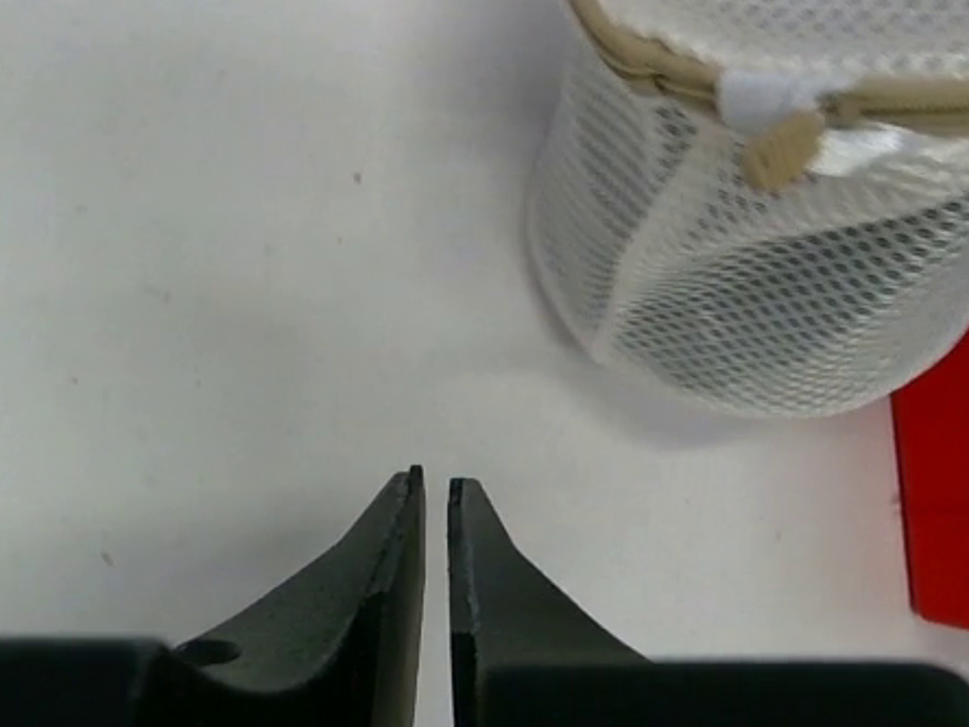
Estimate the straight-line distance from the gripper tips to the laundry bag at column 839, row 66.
~10.5 centimetres

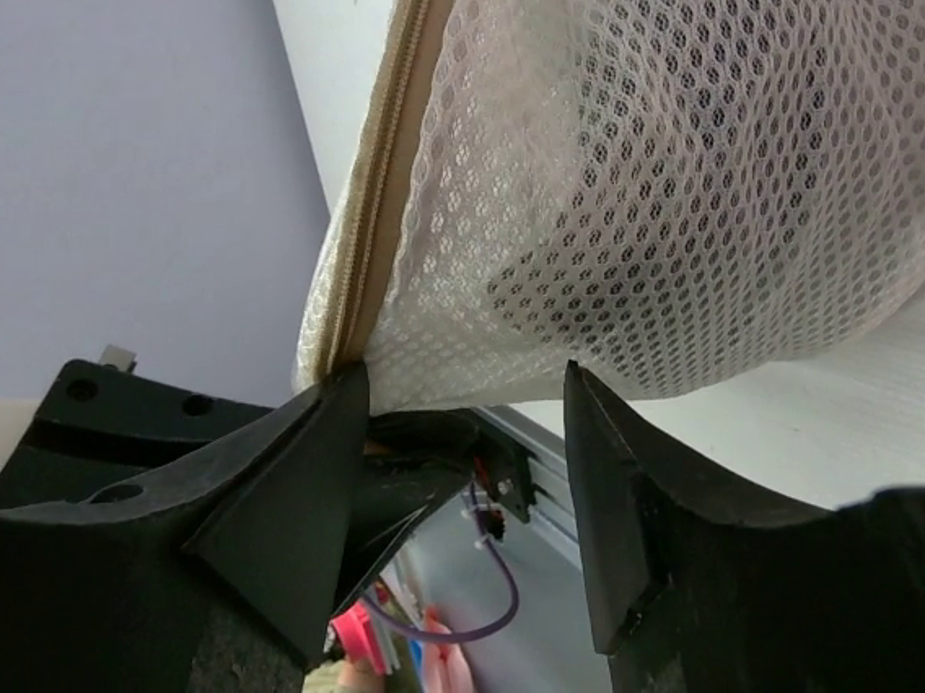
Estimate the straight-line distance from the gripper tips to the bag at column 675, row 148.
~7.2 centimetres

